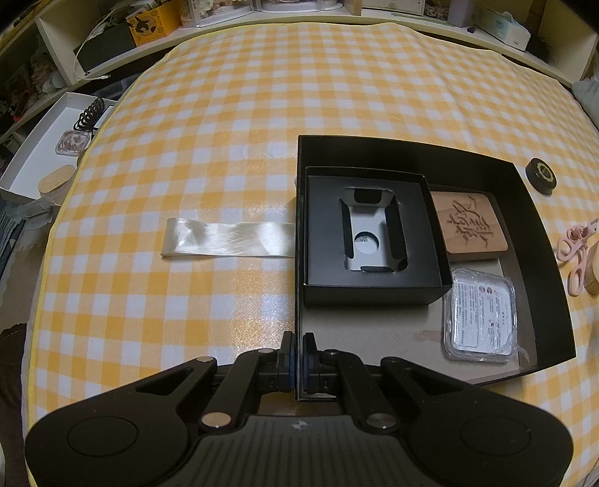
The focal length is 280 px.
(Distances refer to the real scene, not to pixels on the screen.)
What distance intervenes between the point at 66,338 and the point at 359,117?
37.8 centimetres

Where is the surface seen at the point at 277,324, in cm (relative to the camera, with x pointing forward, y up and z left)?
(19.8, -3.7, 1.5)

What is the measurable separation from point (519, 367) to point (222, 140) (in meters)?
0.354

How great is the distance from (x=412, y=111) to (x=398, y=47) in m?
0.194

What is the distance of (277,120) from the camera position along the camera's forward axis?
0.270 metres

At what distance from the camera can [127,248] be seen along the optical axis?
8.59 inches

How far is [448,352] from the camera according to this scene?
0.180m

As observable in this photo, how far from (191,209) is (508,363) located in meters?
0.305

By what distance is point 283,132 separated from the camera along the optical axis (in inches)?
10.33

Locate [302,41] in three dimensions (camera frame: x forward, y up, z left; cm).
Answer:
(34.6, 38.6, -0.7)

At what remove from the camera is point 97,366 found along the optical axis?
7.07 inches

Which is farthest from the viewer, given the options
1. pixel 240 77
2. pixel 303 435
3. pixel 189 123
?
pixel 240 77

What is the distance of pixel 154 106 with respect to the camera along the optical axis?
293 mm

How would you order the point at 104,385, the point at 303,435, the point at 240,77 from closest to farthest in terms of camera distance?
the point at 303,435, the point at 104,385, the point at 240,77

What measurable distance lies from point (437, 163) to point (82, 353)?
34.4 centimetres

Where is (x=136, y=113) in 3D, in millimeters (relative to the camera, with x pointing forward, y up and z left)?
(290, 219, 222)

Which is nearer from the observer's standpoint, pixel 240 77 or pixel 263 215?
pixel 263 215

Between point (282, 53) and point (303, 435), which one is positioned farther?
point (282, 53)

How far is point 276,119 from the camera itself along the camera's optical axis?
10.66 inches

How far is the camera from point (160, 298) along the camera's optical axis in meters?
0.204

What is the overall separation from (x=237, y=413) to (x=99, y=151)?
0.366m

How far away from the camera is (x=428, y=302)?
187mm

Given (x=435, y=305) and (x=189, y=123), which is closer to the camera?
(x=435, y=305)
